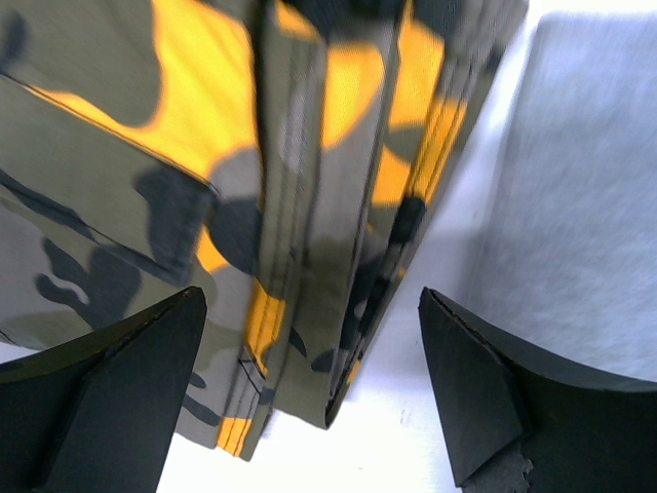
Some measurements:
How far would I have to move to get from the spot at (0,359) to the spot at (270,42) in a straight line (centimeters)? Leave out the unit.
28.9

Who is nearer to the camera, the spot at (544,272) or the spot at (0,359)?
spot at (544,272)

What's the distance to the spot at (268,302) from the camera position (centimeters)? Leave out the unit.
19.1

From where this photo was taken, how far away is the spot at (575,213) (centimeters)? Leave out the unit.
15.9

